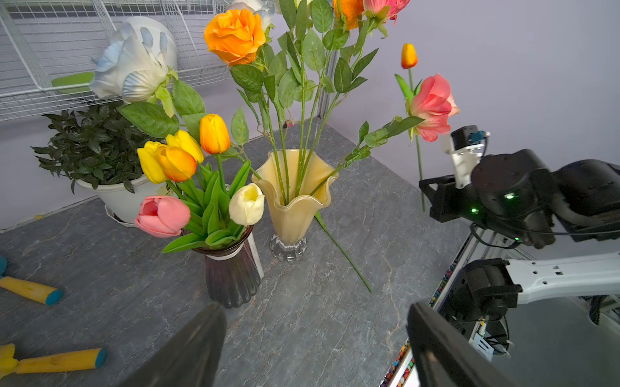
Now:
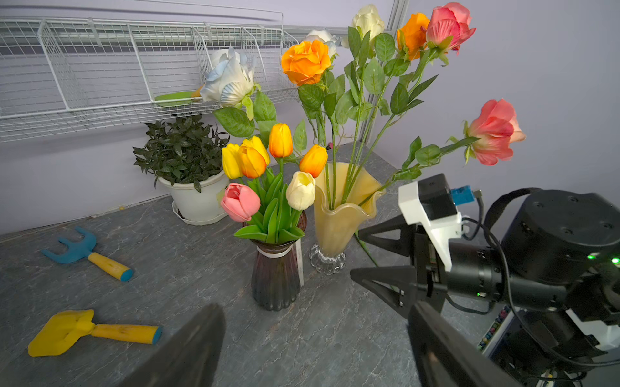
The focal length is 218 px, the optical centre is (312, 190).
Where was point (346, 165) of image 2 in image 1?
[296, 152]
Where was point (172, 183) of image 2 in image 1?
[95, 185]
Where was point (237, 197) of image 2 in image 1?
[156, 213]
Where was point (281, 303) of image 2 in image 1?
[240, 298]
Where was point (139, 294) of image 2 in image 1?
[73, 316]
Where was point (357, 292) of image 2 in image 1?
[319, 274]
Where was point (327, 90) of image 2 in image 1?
[268, 70]
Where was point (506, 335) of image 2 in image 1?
[451, 292]
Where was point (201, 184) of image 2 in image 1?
[133, 183]
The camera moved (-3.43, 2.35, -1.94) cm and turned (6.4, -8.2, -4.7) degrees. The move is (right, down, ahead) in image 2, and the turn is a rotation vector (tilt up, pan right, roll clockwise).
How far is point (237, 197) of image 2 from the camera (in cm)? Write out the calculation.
Same point in image 1: (156, 213)
Lens distortion: small
Without the rotation = (156, 213) rotated by (-6.4, 8.2, 4.7) degrees = (195, 224)
Parallax in x = 195 - 237 = -42 px
Pixels from centre = 195 - 312 = -117 px
Depth = (focal length × move right - pixels from centre × move ahead) / parallax = (218 × (-3.43) - (-117) × (-1.94)) / (-42) = (-747.74 - 226.98) / (-42) = -974.72 / (-42) = 23.2 cm
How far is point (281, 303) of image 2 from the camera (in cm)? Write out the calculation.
Same point in image 1: (240, 298)
Lens distortion: small, but non-square pixels can throw off triangulation
Depth ≈ 42.8 cm
